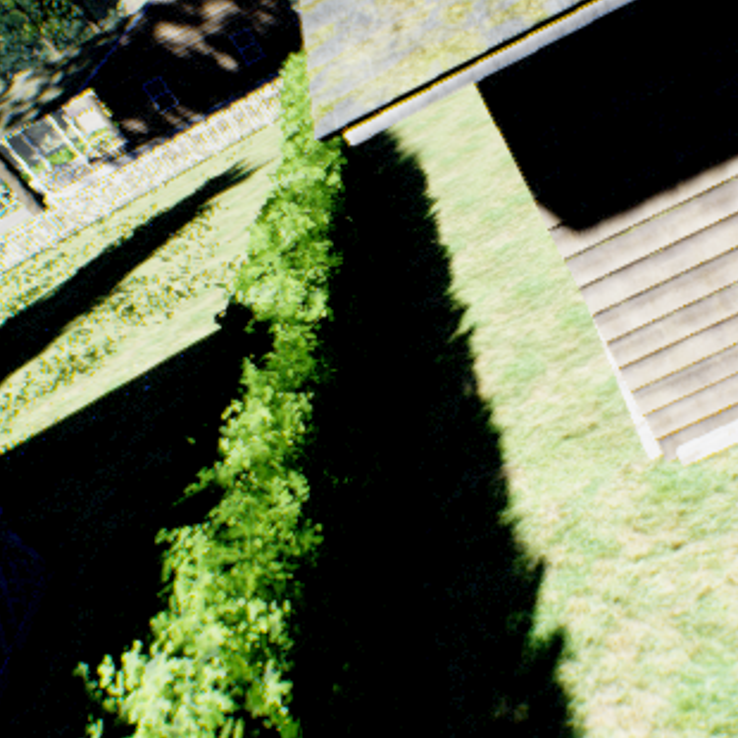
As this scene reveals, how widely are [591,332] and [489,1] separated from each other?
4.98m

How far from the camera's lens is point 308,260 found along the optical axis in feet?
27.2

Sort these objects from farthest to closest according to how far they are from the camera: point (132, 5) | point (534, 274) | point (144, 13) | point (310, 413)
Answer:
point (132, 5), point (144, 13), point (534, 274), point (310, 413)

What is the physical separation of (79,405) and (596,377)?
10424 millimetres

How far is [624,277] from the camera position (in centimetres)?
471

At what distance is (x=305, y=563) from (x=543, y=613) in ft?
5.64

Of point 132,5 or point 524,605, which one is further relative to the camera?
point 132,5

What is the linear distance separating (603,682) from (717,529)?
1.23 metres

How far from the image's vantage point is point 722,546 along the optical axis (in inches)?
188

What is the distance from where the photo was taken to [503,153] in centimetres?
1352

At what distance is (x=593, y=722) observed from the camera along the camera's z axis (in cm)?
448

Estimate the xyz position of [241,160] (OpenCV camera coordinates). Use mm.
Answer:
(-4400, -7632, 28289)

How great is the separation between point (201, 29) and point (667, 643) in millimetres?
40089

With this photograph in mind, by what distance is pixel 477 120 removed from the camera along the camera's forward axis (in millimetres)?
16311

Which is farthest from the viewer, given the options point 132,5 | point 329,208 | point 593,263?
point 132,5

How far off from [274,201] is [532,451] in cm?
631

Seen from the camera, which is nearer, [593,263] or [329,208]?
[593,263]

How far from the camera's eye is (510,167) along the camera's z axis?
1270cm

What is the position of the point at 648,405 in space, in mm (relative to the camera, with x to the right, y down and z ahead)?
(2006, 265, 5224)

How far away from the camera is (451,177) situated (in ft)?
46.0

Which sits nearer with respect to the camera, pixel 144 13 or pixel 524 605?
pixel 524 605

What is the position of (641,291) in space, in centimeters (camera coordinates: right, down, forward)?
(180, -51, 475)

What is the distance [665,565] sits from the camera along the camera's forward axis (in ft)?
16.2
